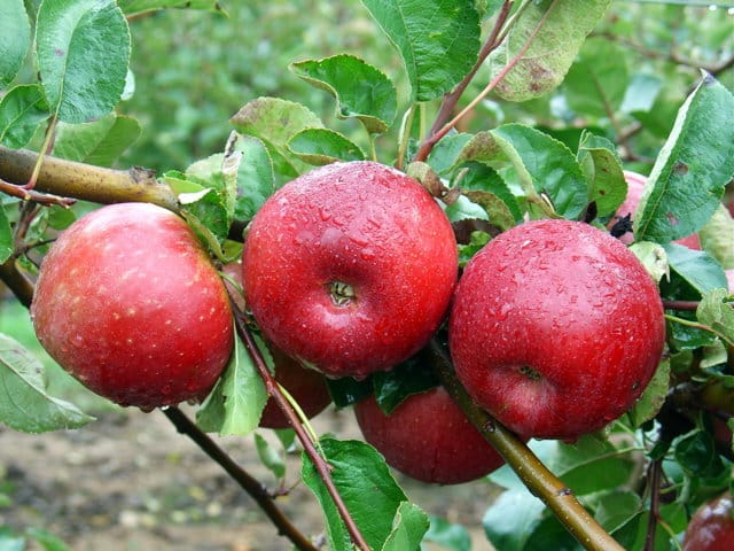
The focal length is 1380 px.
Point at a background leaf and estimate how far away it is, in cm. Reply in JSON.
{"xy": [353, 88], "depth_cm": 53.0}
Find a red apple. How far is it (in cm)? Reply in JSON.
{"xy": [556, 327], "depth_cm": 47.2}
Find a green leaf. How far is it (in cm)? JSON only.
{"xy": [535, 167], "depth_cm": 53.0}
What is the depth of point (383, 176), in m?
0.497
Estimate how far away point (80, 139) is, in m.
0.603
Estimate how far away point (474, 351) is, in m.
0.487
